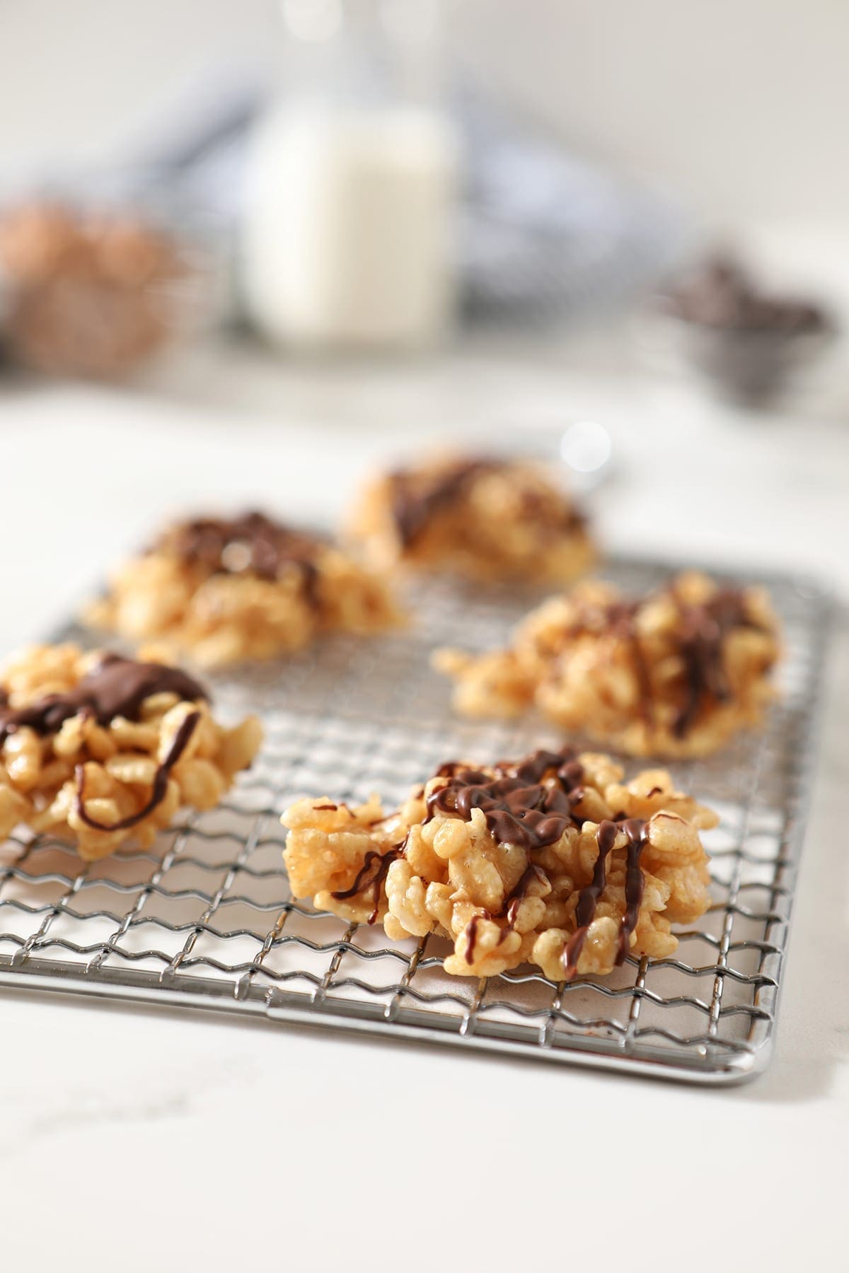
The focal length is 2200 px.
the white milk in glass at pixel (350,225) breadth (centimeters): 8
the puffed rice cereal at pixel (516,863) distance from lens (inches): 16
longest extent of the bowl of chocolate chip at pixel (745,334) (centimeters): 6
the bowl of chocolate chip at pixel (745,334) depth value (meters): 0.68
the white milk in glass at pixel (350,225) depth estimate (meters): 0.72
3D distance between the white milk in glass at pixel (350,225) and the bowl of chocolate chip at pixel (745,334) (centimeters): 14
